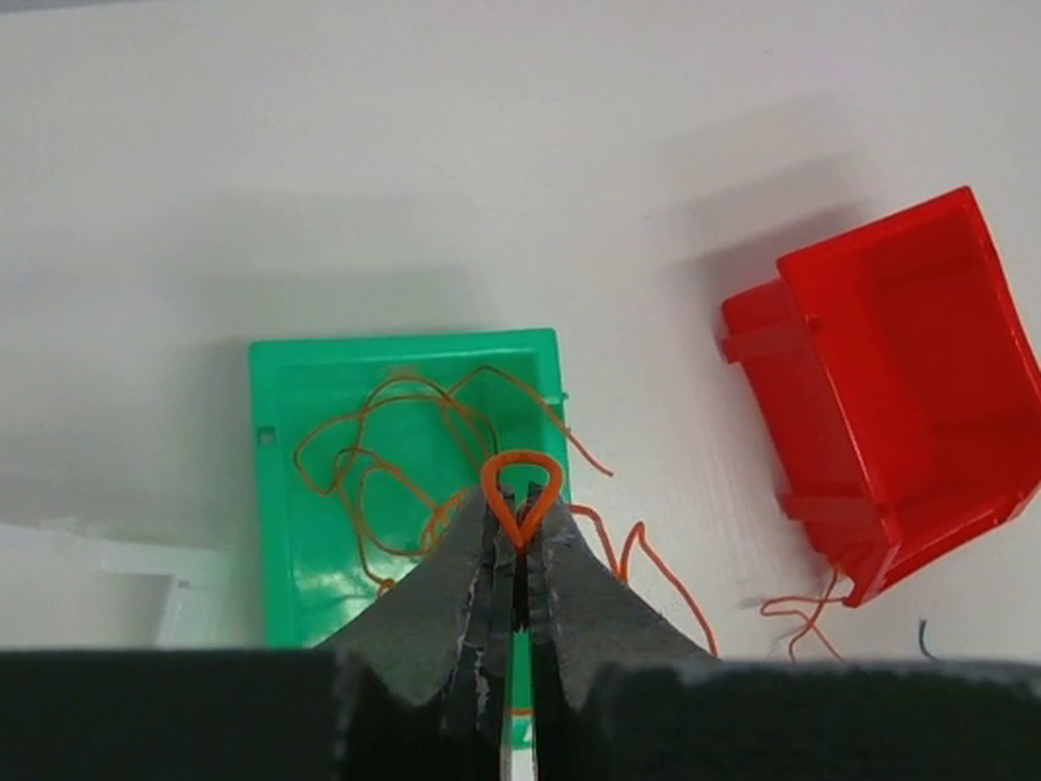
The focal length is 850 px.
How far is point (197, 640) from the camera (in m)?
0.344
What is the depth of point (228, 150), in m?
0.387
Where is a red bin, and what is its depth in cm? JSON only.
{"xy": [878, 344], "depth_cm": 47.6}
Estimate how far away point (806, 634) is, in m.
0.450
